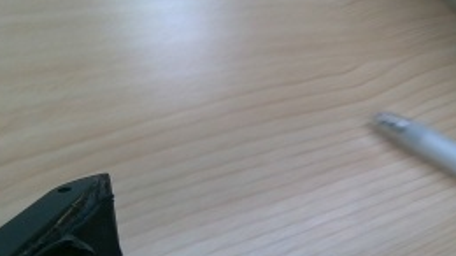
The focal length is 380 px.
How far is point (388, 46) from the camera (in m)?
0.205
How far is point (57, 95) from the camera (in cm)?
15.3
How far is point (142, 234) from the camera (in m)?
0.128
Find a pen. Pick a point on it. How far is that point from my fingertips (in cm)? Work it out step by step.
Where the fingertips would meet: at (297, 189), depth: about 11.2 cm
Pen: at (439, 148), depth: about 15.7 cm
Forward = object depth - fingertip depth = 15.7 - 11.2 = 4.5 cm
Right of the fingertips: about 6.3 cm
Down from the fingertips: about -1.6 cm
Total distance = sqrt(forward^2 + right^2 + down^2) = sqrt(4.5^2 + 6.3^2 + (-1.6)^2) = 7.9 cm
